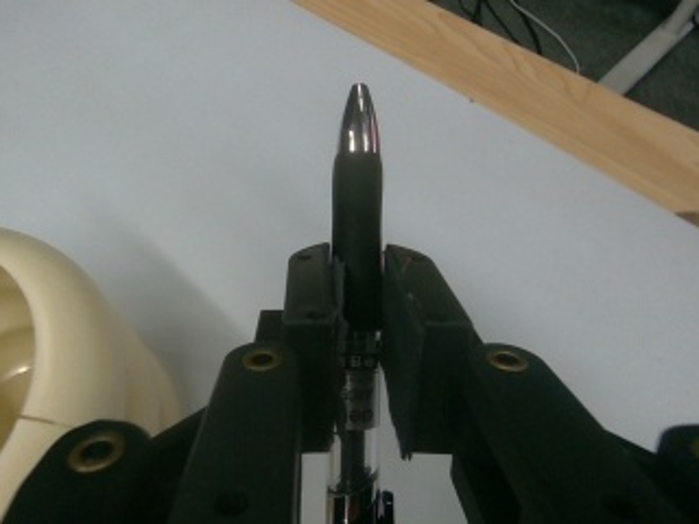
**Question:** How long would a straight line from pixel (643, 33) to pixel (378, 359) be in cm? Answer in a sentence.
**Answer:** The real-world distance between pixel (643, 33) and pixel (378, 359) is approximately 171 cm.

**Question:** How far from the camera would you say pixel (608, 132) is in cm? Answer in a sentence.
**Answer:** Looking through the camera, pixel (608, 132) is about 32 cm away.

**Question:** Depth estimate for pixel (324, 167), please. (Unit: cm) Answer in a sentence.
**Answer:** The distance from the camera to pixel (324, 167) comes out to 26 cm.

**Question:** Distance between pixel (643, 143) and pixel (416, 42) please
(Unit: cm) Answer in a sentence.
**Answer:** A string stretched from pixel (643, 143) to pixel (416, 42) would measure 17 cm.

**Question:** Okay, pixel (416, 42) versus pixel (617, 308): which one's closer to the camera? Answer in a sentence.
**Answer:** Between pixel (617, 308) and pixel (416, 42), the nearer to the camera turns out to be pixel (617, 308).

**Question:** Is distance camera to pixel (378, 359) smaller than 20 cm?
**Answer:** Yes

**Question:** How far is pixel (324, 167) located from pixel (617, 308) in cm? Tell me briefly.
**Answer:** Straight-line distance, pixel (324, 167) to pixel (617, 308): 16 cm.

